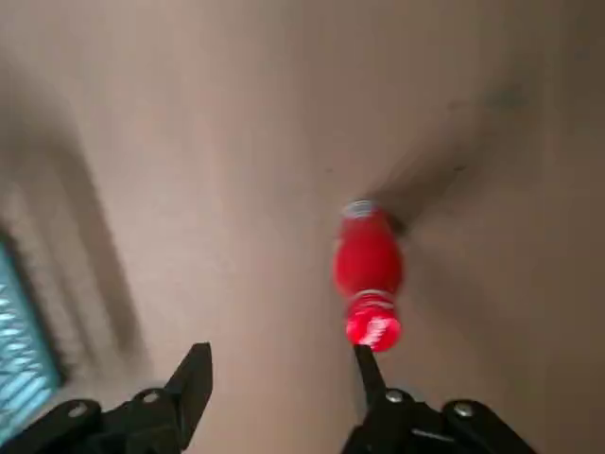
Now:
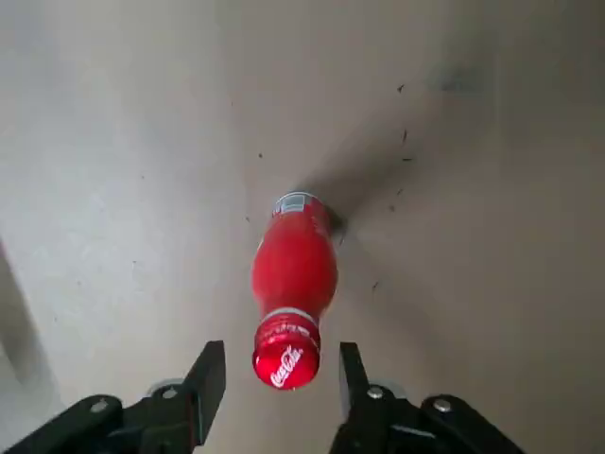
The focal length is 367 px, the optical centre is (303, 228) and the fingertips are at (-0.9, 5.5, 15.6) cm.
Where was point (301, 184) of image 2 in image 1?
[366, 194]
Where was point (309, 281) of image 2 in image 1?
[385, 271]
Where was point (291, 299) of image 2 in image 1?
[370, 284]
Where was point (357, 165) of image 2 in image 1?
[416, 176]
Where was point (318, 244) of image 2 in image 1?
[387, 240]
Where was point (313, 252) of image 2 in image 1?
[383, 246]
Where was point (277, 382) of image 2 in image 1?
[368, 344]
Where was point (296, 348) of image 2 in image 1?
[380, 319]
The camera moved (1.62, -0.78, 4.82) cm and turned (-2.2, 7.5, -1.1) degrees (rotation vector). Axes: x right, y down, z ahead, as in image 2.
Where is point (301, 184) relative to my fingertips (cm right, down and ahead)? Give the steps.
Same point in image 1: (366, 194)
Lens distortion: small
Without the rotation = (366, 194) rotated by (2.2, -7.5, 1.1) degrees = (318, 181)
Shift in x = 318 - 301 = 17 px
Pixels from centre = 318 - 303 = 15 px
Depth = (focal length × move right - pixels from centre × move ahead) / shift = (367 × 1.62 - 15 × 4.82) / 17 = (594.54 - 72.3) / 17 = 522.24 / 17 = 30.7 cm
Right of the camera = (x - centre x) × depth / focal length = (301 - 303) × 30.7 / 367 = -0.2 cm
Down from the camera = (y - centre y) × depth / focal length = (184 - 228) × 30.7 / 367 = -3.7 cm
Offset = (right, down, depth) - fingertips = (-0.2, -3.7, 30.7) - (-0.9, 5.5, 15.6) = (0.7, -9.2, 15.1) cm
Is that point where the fingertips would close? no
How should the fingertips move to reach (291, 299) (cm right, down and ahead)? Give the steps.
Same point in image 1: (370, 284)
Lens distortion: small
Without the rotation = (370, 284) rotated by (2.2, -7.5, 1.1) degrees = (320, 270)
Shift in x = 320 - 291 = 29 px
Pixels from centre = 320 - 303 = 17 px
Depth = (focal length × move right - pixels from centre × move ahead) / shift = (367 × 1.62 - 17 × 4.82) / 29 = (594.54 - 81.94) / 29 = 512.6 / 29 = 17.7 cm
Right of the camera = (x - centre x) × depth / focal length = (291 - 303) × 17.7 / 367 = -0.6 cm
Down from the camera = (y - centre y) × depth / focal length = (299 - 228) × 17.7 / 367 = 3.4 cm
Offset = (right, down, depth) - fingertips = (-0.6, 3.4, 17.7) - (-0.9, 5.5, 15.6) = (0.3, -2.1, 2.1) cm
Is that point where the fingertips would close? no
